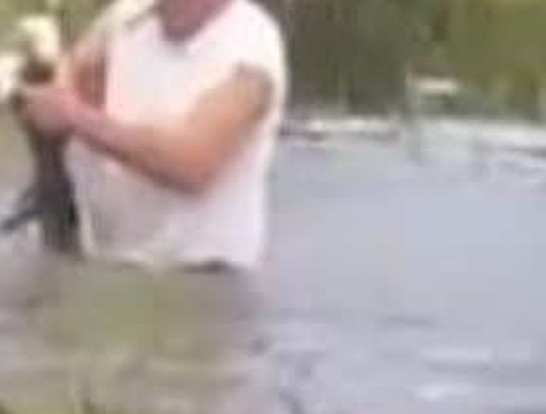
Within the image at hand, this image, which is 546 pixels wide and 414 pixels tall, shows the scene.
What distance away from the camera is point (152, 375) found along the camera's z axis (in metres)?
14.5

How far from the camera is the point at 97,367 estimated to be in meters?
14.8

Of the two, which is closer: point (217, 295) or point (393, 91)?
point (217, 295)

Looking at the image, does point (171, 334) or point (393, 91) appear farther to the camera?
point (393, 91)

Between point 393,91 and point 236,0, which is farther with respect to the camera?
point 393,91

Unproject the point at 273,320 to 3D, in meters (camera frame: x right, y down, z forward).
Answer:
(0.00, 0.39, 16.61)

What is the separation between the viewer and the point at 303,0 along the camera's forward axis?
1439 inches

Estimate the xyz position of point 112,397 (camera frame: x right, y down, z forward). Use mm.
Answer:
(-460, 548, 14127)

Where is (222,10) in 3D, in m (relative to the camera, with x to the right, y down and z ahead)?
(-0.16, -0.64, 16.04)

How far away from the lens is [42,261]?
678 inches

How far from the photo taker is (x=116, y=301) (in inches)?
624

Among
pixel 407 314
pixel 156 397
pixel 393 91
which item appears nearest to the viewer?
pixel 156 397

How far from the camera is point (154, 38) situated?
53.2 ft

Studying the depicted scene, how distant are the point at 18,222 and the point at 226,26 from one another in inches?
71.4

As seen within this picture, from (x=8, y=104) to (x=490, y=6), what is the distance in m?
19.9

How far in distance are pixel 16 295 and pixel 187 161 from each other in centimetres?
102

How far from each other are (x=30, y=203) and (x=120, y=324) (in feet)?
5.93

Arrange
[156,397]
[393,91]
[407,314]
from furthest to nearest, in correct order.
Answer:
[393,91]
[407,314]
[156,397]

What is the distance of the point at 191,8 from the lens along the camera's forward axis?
52.6 ft

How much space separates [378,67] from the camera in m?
30.0

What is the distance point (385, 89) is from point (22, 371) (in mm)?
13419

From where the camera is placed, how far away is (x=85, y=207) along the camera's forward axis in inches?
653

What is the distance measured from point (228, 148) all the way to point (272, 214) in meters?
4.03
